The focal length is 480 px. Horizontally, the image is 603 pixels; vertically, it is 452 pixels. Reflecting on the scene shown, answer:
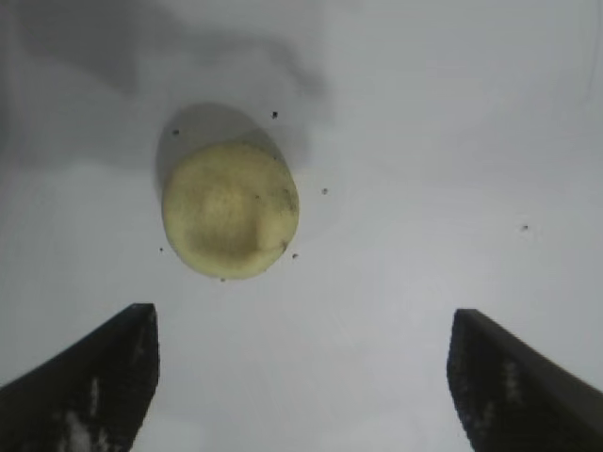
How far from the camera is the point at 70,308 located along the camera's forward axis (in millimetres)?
259

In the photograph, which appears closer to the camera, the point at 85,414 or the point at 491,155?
the point at 85,414

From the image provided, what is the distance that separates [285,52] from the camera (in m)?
0.24

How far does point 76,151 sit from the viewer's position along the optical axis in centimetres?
24.3

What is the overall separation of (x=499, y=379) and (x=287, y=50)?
185mm

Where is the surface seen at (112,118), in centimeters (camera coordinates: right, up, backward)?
(-9.5, 4.8, -24.0)

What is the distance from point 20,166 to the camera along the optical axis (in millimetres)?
244

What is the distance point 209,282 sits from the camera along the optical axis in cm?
25.8

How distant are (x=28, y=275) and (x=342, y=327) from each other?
0.17 m

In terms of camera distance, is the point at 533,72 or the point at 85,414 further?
the point at 533,72

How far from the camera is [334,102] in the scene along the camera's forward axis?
241 mm

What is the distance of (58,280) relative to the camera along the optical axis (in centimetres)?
25.6

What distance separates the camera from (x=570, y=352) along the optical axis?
272 mm

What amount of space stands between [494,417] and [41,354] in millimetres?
247

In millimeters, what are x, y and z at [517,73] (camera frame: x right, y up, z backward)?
(106, 70, -242)

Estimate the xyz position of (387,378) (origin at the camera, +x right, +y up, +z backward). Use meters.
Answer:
(0.046, -0.091, -0.272)

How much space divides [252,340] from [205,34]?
0.16m

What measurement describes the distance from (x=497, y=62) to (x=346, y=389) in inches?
7.49

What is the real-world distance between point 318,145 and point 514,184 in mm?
104

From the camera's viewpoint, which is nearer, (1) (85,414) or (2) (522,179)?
(1) (85,414)

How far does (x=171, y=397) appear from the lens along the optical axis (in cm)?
27.1
